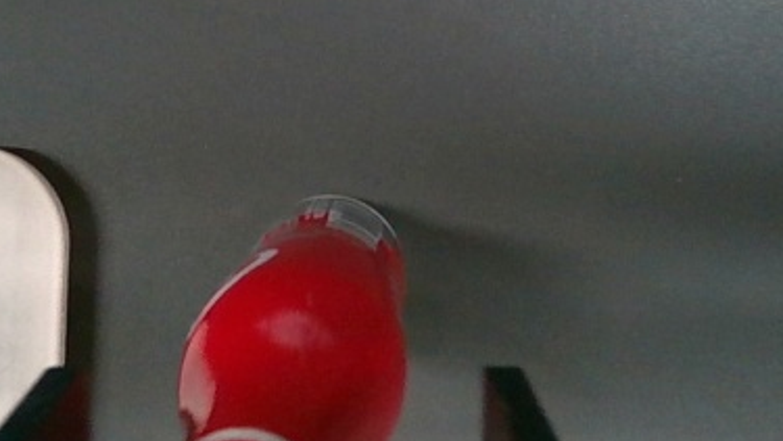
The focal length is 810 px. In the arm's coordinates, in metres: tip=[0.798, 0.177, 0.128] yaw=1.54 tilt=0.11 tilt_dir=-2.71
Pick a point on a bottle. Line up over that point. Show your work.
Bottle: pixel (285, 408)
Going straight down, the gripper lands at: (274, 392)
Error right in the picture ≈ 0.004 m
Error up in the picture ≈ 0.001 m
Picture right, in the arm's axes = (cos(yaw), sin(yaw)) = (cos(1.54), sin(1.54)) = (0.031, 1.000)
Picture up, in the arm's axes = (-sin(yaw), cos(yaw)) = (-1.000, 0.031)
Move = error right * picture right + error up * picture up = 0.004 * (0.031, 1.000) + 0.001 * (-1.000, 0.031) = (-0.001, 0.004) m
Target = tip + move = (0.798, 0.177) + (-0.001, 0.004) = (0.797, 0.181) m
Distance to move = sqrt((-0.001)^2 + 0.004^2) = 0.004 m
Already lined up (within 0.02 m)? 0.004 < 0.02, so yes
